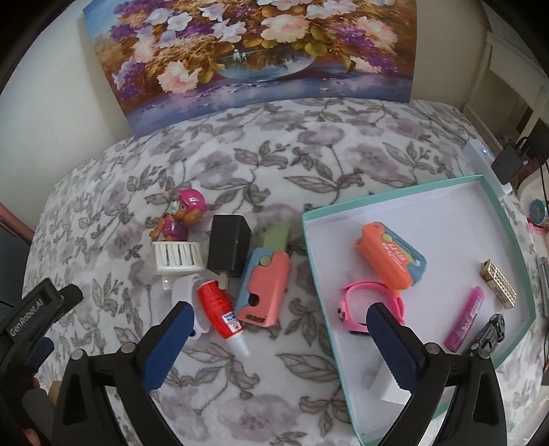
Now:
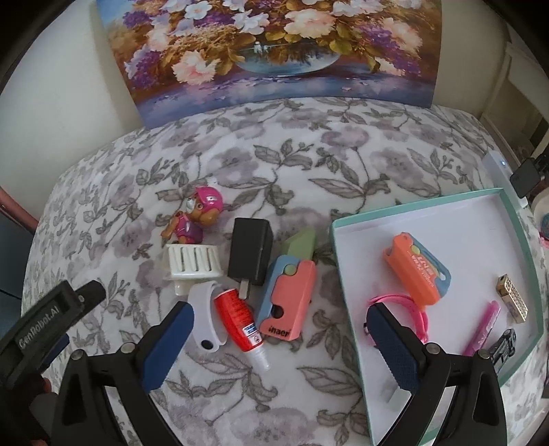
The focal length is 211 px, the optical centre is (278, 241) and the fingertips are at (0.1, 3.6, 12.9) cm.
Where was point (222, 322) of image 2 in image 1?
[205, 312]
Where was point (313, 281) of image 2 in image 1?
[286, 270]
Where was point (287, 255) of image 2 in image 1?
[262, 247]
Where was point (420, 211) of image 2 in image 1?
[393, 201]
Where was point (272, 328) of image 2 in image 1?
[249, 315]
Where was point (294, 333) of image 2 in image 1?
[270, 319]
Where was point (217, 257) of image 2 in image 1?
[199, 253]
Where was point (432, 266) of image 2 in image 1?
[406, 253]
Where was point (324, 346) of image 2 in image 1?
[301, 333]
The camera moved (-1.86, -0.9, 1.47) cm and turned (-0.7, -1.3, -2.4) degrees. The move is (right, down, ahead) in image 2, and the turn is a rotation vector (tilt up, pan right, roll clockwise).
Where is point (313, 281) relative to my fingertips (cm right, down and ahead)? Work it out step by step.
In image 1: (286, 270)
Lens distortion: small
With the camera's turn undone = (286, 270) rotated by (0.7, 1.3, 2.4) degrees = (290, 268)
Disparity in x = 290 - 313 = -23 px
Pixels from centre = 290 - 278 = 12 px
Depth = (focal length * move right - pixels from centre * move ahead) / disparity = (211 * (-1.86) - 12 * 1.47) / (-23) = (-392.46 - 17.64) / (-23) = -410.1 / (-23) = 17.8 cm
Right of the camera = (x - centre x) * depth / focal length = (313 - 278) * 17.8 / 211 = 3.0 cm
Down from the camera = (y - centre y) * depth / focal length = (281 - 241) * 17.8 / 211 = 3.4 cm
Offset = (right, down, depth) - fingertips = (3.0, 3.4, 17.8) - (0.1, 3.6, 12.9) = (2.9, -0.2, 4.9) cm
Between the fingers? no
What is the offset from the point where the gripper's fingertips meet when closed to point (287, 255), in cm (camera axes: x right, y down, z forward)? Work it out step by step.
In image 1: (262, 247)
Lens distortion: small
With the camera's turn undone = (262, 247) rotated by (0.7, 1.3, 2.4) degrees = (267, 244)
Disparity in x = 267 - 287 = -20 px
Pixels from centre = 267 - 278 = -11 px
Depth = (focal length * move right - pixels from centre * move ahead) / disparity = (211 * (-1.86) - (-11) * 1.47) / (-20) = (-392.46 - (-16.17)) / (-20) = -376.29 / (-20) = 18.8 cm
Right of the camera = (x - centre x) * depth / focal length = (287 - 278) * 18.8 / 211 = 0.8 cm
Down from the camera = (y - centre y) * depth / focal length = (255 - 241) * 18.8 / 211 = 1.2 cm
Offset = (right, down, depth) - fingertips = (0.8, 1.2, 18.8) - (0.1, 3.6, 12.9) = (0.7, -2.4, 5.9) cm
Between the fingers? no
